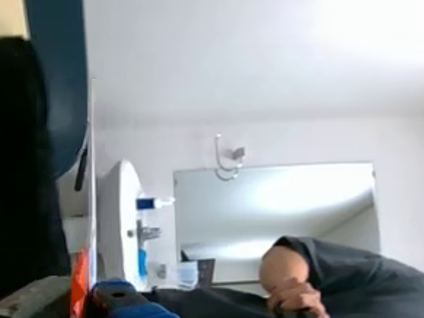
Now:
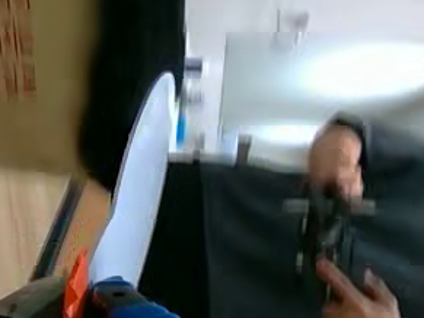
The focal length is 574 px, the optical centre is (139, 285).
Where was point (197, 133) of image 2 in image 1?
[157, 264]
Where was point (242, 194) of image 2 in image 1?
out of view
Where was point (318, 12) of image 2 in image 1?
[252, 145]
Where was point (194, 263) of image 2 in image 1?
out of view
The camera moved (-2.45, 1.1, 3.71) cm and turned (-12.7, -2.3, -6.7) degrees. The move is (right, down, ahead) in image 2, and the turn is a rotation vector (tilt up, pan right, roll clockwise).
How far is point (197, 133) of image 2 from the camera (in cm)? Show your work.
Match in image 1: (157, 264)
Lens distortion: small
Without the rotation = (157, 264) rotated by (12.7, 2.3, 6.7) degrees = (191, 137)
Disparity in x = 191 - 197 = -6 px, too small to triangulate
Estimated depth ≈ 262.9 cm
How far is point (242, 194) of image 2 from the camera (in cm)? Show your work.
Match in image 1: out of view, so can't triangulate
Estimated depth ≈ 115.9 cm
